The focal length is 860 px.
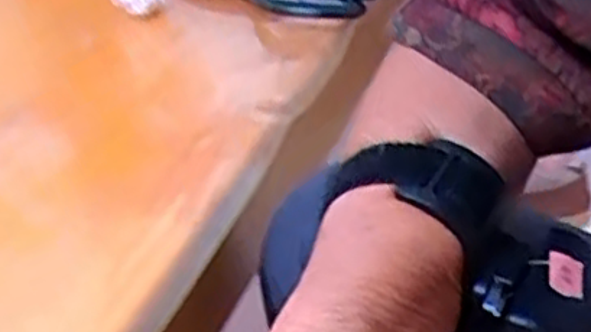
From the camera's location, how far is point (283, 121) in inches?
19.63

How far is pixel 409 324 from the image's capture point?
25.2 centimetres

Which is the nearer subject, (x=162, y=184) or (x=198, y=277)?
(x=198, y=277)

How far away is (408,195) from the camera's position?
27.8 cm

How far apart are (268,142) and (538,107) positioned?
19.0 centimetres

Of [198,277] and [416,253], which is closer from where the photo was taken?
[416,253]

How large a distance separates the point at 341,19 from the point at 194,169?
191mm

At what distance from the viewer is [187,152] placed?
0.48 m

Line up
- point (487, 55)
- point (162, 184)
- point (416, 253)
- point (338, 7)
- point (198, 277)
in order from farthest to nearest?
point (338, 7)
point (162, 184)
point (198, 277)
point (487, 55)
point (416, 253)

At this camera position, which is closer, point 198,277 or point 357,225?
point 357,225

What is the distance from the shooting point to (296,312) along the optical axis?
24.2 centimetres

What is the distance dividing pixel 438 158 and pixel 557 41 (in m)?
0.07

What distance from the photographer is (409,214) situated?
27.2 centimetres

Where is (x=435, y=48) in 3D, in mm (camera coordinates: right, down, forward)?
(51, -43, 320)

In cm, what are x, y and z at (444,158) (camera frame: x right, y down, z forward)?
(4.9, -0.3, 29.0)

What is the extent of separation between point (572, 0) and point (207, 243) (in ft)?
0.65

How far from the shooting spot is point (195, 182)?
0.46 m

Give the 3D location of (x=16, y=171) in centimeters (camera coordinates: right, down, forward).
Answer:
(-15.2, 0.3, 46.9)

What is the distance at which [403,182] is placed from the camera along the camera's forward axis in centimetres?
28.2

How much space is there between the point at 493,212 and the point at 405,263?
0.167 ft

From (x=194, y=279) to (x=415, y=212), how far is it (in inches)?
6.09

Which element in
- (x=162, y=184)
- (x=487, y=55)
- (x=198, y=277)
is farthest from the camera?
(x=162, y=184)

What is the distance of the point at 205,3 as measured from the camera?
2.119ft
